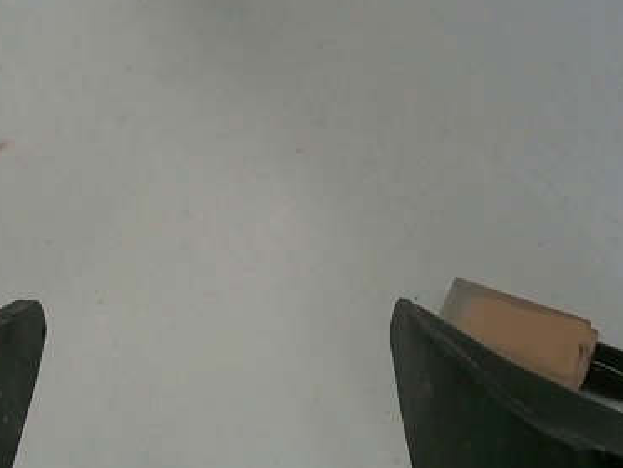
Next: depth of the point at (41, 413) minus depth of the bottle at (528, 339). Measure in cm. Answer in JSON.
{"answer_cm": 5.5}

Along the viewing direction, how far away is the point at (463, 296)? Measure in cm. Answer in JSON.
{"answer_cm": 33.2}

what is distance between the point at (533, 435) and the bottle at (528, 339)
Measure in cm. Answer in JSON.
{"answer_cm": 24.4}

What's the camera's distance to the point at (533, 435)? Measure in cm. Answer in JSON.
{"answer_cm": 8.3}

How far into the scene is the point at (590, 351), counting from the camera? Measure in cm. Answer in JSON.
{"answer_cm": 31.0}

what is distance of the point at (154, 445) to the camera
Measure in cm. Answer in JSON.
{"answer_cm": 35.0}

